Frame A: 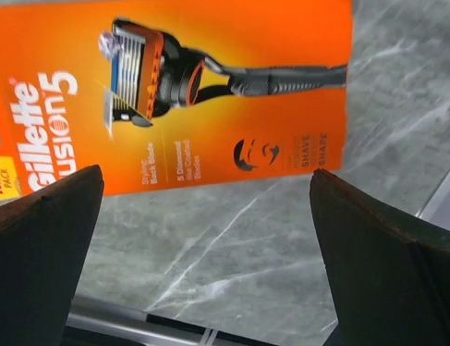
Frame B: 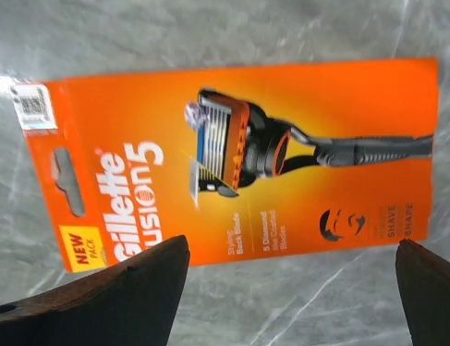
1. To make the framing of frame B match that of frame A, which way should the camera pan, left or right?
Right
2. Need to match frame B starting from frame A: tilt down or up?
Up
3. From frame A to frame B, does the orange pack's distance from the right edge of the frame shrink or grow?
Shrink
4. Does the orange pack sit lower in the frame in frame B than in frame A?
Yes
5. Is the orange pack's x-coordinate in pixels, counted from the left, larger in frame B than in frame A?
Yes
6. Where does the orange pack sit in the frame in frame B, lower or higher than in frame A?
Lower
